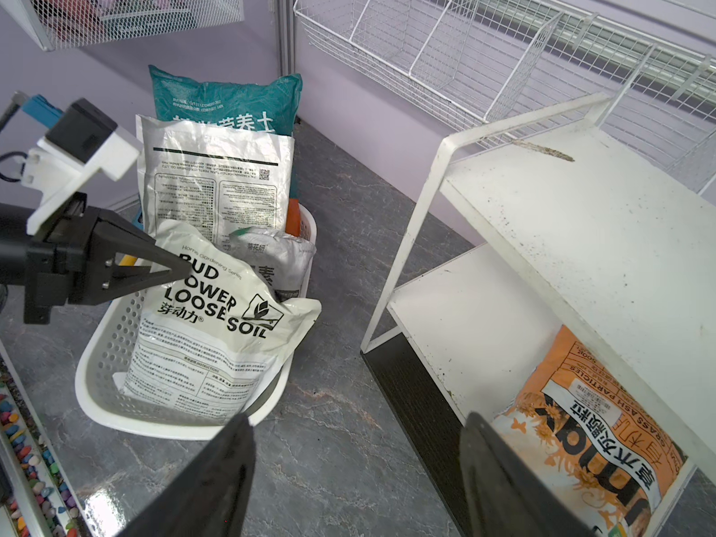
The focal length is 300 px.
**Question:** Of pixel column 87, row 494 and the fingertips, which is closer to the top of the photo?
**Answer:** the fingertips

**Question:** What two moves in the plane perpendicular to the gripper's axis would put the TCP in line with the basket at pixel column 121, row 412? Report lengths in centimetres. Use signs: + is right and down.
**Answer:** -26.5, 20.6

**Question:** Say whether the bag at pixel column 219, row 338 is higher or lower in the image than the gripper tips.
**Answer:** higher

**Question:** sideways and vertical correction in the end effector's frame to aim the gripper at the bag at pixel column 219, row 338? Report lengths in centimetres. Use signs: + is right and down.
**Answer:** -14.2, 11.8

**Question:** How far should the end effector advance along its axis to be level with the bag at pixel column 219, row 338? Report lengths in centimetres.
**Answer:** 18.1

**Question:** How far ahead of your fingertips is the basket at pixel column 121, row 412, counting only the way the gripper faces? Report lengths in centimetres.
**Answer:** 16.7

